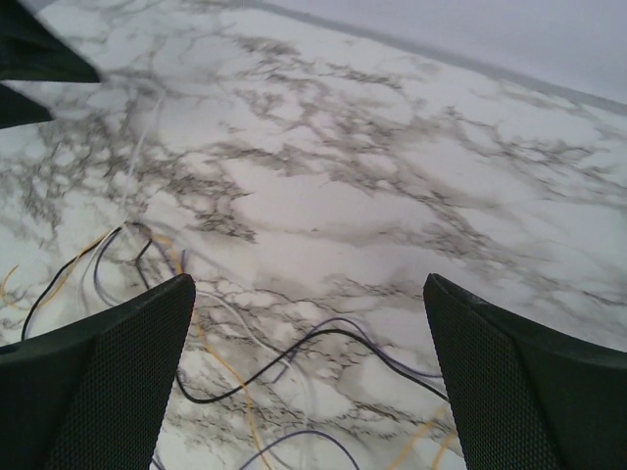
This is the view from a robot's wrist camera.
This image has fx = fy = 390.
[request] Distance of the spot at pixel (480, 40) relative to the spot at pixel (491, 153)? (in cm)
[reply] 17.3 centimetres
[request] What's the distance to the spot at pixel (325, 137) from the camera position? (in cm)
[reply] 41.7 centimetres
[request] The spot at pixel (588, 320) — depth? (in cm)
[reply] 30.0 centimetres
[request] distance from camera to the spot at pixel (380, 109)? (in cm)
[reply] 43.2 centimetres
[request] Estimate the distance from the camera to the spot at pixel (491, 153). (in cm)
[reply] 39.0 centimetres
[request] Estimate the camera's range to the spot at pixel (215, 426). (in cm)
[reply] 28.1 centimetres
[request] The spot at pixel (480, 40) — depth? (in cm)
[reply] 46.5 centimetres
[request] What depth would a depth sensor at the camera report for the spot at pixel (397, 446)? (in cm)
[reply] 26.7 centimetres
